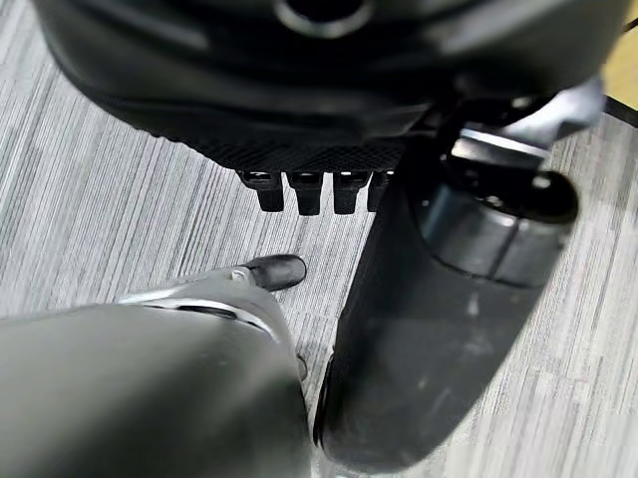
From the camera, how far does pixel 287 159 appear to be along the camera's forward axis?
0.259 ft

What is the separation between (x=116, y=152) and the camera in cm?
55.5

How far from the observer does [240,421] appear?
0.289 feet

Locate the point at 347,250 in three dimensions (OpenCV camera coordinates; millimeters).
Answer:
(28, 0, 620)

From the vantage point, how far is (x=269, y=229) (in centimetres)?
59.5

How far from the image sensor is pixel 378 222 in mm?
61

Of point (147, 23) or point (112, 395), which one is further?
point (112, 395)

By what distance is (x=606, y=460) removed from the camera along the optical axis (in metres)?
0.718

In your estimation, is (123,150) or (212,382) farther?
(123,150)

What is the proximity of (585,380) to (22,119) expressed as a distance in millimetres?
1280

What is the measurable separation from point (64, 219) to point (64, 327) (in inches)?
24.05

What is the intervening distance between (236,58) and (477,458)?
2.767 ft

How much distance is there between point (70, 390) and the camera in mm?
64

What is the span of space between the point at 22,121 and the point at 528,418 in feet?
3.852

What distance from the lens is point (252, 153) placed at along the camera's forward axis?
7.5 cm

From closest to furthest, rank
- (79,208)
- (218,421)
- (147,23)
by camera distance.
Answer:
(147,23)
(218,421)
(79,208)

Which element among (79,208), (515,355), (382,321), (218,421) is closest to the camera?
(382,321)

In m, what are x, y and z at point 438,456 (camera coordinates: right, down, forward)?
(0.221, 0.436, 0.643)

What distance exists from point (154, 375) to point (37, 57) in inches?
30.42

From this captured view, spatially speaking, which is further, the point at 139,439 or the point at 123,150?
the point at 123,150

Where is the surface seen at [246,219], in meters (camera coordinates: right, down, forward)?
(-0.169, -0.060, 0.588)

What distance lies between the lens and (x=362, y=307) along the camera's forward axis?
6.5 cm

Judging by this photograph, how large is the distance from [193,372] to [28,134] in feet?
2.346
